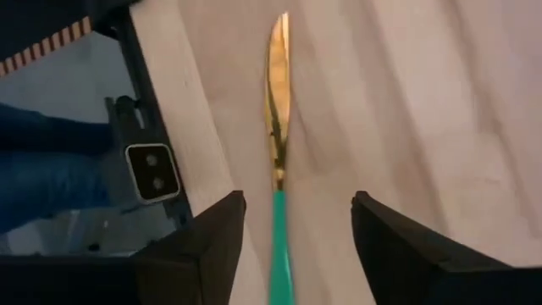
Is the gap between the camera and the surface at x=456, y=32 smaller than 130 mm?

no

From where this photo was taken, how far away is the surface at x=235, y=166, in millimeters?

around 227 mm

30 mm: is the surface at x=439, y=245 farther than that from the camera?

yes

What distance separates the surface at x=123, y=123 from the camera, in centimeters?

around 21.6 cm

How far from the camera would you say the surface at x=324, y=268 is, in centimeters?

around 21.1 cm

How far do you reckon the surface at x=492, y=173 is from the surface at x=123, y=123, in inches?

around 10.6 in

